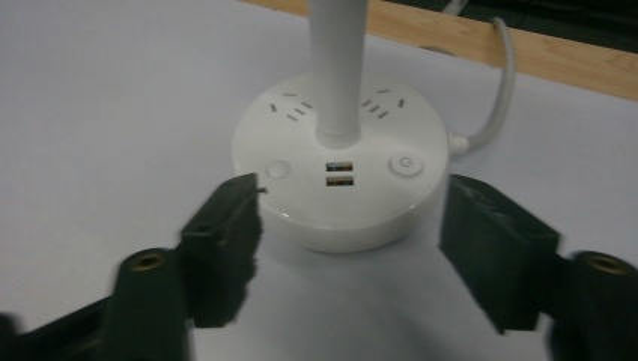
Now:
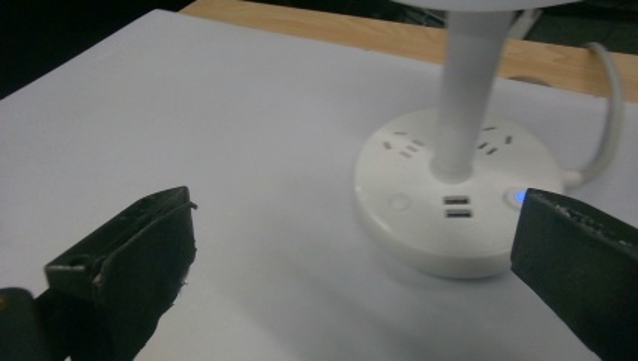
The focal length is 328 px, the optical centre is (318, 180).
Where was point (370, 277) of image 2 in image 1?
hidden
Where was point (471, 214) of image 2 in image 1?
[355, 182]
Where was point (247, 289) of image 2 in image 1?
[100, 278]
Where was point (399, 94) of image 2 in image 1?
[303, 56]
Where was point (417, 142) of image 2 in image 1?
[306, 104]
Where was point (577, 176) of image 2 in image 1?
[464, 143]
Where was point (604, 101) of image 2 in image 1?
[499, 72]
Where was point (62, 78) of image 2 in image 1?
out of view
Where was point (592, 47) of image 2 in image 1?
[495, 22]
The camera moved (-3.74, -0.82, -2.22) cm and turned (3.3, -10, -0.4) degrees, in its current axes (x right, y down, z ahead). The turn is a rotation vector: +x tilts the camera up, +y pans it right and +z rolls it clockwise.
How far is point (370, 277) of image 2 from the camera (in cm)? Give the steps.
In image 1: hidden, so can't triangulate
Depth by eye ≈ 19.2 cm
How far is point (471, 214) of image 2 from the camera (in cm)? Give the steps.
In image 1: (355, 182)
Lens distortion: small
With the camera's turn undone = (355, 182) rotated by (-3.3, 10, 0.4) degrees = (415, 202)
Disparity in x = 415 − 471 = -56 px
Pixels from centre = 415 − 318 = 97 px
Depth = (focal length × move right − pixels from centre × move ahead) / disparity = (328 × (-3.74) − 97 × (-2.22)) / (-56) = (-1226.72 − (-215.34)) / (-56) = -1011.38 / (-56) = 18.1 cm
